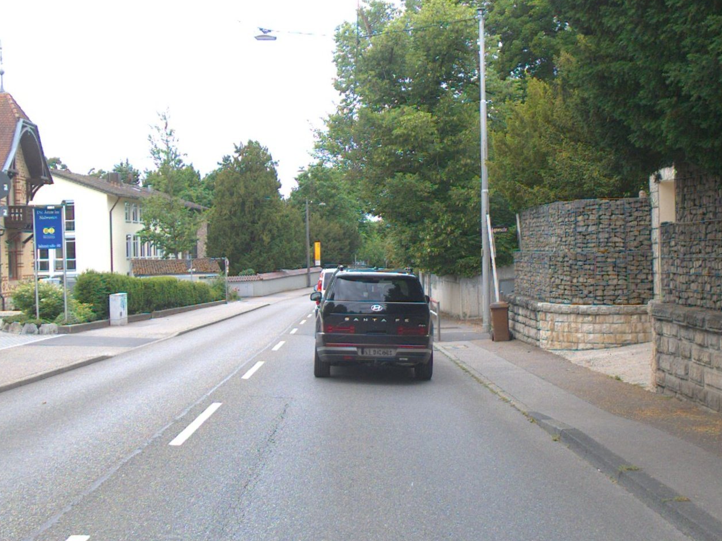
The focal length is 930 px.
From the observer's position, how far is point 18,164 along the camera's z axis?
49.0 metres

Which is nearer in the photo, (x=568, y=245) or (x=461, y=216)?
(x=568, y=245)

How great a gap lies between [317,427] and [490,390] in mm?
4452

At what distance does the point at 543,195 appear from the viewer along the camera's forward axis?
21145mm

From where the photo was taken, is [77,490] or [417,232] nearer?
[77,490]

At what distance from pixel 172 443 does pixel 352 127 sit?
26319 millimetres

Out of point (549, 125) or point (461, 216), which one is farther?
point (461, 216)

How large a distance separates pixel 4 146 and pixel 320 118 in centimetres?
1875

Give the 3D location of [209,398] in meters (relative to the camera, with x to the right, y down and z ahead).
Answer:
(-1.95, 1.57, 11.91)

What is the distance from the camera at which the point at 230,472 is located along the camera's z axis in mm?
7325

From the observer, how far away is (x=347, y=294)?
545 inches

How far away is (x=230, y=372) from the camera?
1533 cm

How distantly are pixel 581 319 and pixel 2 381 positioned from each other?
10887mm

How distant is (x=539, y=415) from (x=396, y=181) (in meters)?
21.7

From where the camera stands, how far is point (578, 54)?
9.56m

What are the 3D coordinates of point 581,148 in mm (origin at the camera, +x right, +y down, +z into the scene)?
(4703, -2480, 19840)

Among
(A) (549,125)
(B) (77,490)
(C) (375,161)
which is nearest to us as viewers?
(B) (77,490)

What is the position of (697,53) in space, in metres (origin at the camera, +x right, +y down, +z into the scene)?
(2.74, -1.69, 7.59)

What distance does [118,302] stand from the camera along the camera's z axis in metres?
32.1

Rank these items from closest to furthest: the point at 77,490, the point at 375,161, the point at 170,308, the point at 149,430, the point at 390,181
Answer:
the point at 77,490 → the point at 149,430 → the point at 390,181 → the point at 375,161 → the point at 170,308

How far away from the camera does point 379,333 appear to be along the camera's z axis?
13738mm

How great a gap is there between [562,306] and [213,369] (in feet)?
23.8

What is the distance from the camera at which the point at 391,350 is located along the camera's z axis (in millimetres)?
13825
